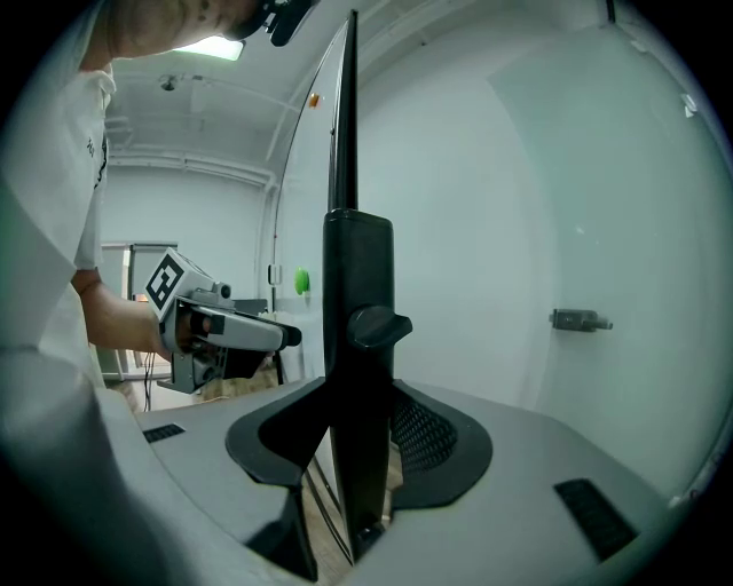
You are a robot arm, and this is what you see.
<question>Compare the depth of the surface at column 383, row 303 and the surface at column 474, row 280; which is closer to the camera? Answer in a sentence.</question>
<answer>In the depth comparison of the surface at column 383, row 303 and the surface at column 474, row 280, the closer one is the surface at column 383, row 303.</answer>
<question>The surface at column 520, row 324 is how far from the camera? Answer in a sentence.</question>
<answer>The depth of the surface at column 520, row 324 is 7 in.</answer>
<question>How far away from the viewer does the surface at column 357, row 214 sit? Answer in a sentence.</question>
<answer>The surface at column 357, row 214 has a depth from the camera of 4 in.</answer>
